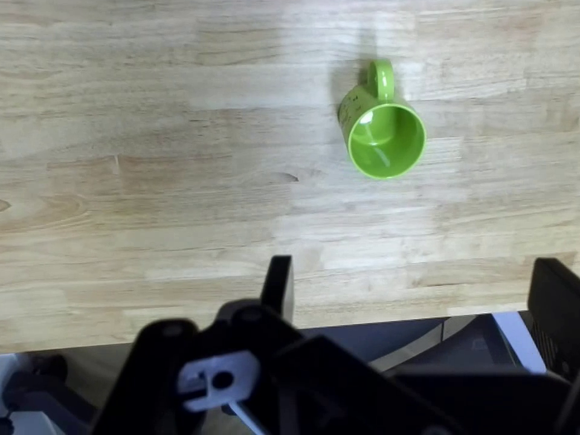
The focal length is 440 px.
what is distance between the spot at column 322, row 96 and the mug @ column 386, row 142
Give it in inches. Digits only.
3.9
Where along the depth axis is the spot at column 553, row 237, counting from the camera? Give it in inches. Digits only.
25.4
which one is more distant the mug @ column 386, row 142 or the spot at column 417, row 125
mug @ column 386, row 142
